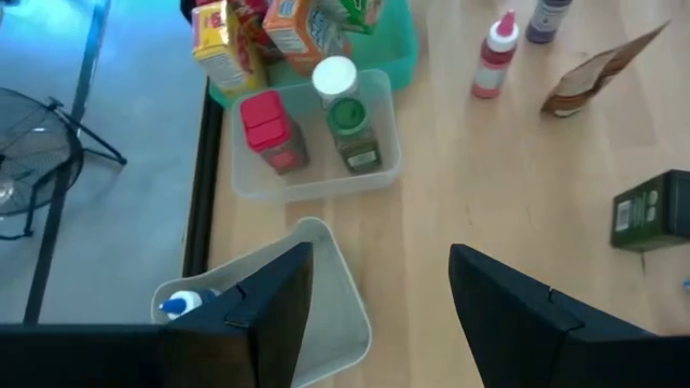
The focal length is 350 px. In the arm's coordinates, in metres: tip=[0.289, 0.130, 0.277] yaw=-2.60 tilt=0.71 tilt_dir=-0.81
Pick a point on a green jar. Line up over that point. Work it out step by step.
Green jar: pixel (348, 119)
Going straight down, the gripper lands at: (408, 302)
Error right in the image ~ -0.043 m
Error up in the image ~ 0.162 m
Image right, in the arm's axes = (cos(yaw), sin(yaw)) = (cos(-2.60), sin(-2.60)) = (-0.857, -0.516)
Image up, in the arm's axes = (-sin(yaw), cos(yaw)) = (0.516, -0.857)
Move = error right * image right + error up * image up = -0.043 * (-0.857, -0.516) + 0.162 * (0.516, -0.857) = (0.120, -0.117) m
Target = tip + move = (0.289, 0.130) + (0.120, -0.117) = (0.409, 0.013) m
Length of the move = sqrt(0.120**2 + (-0.117)**2) = 0.168 m
Already lined up (within 0.02 m)? 0.168 >= 0.02, so no
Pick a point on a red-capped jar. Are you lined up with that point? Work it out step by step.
Red-capped jar: pixel (274, 136)
Going straight down, the gripper lands at: (408, 302)
Error right in the image ~ -0.127 m
Error up in the image ~ 0.165 m
Image right, in the arm's axes = (cos(yaw), sin(yaw)) = (cos(-2.60), sin(-2.60)) = (-0.857, -0.516)
Image up, in the arm's axes = (-sin(yaw), cos(yaw)) = (0.516, -0.857)
Move = error right * image right + error up * image up = -0.127 * (-0.857, -0.516) + 0.165 * (0.516, -0.857) = (0.194, -0.076) m
Target = tip + move = (0.289, 0.130) + (0.194, -0.076) = (0.483, 0.054) m
Length of the move = sqrt(0.194**2 + (-0.076)**2) = 0.208 m
Lined up (within 0.02 m)? 0.208 >= 0.02, so no
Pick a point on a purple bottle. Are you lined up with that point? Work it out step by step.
Purple bottle: pixel (544, 19)
Going straight down, the gripper lands at: (408, 302)
Error right in the image ~ 0.179 m
Error up in the image ~ 0.310 m
Image right, in the arm's axes = (cos(yaw), sin(yaw)) = (cos(-2.60), sin(-2.60)) = (-0.857, -0.516)
Image up, in the arm's axes = (-sin(yaw), cos(yaw)) = (0.516, -0.857)
Move = error right * image right + error up * image up = 0.179 * (-0.857, -0.516) + 0.310 * (0.516, -0.857) = (0.007, -0.358) m
Target = tip + move = (0.289, 0.130) + (0.007, -0.358) = (0.296, -0.228) m
Length of the move = sqrt(0.007**2 + (-0.358)**2) = 0.358 m
Lined up (within 0.02 m)? 0.358 >= 0.02, so no
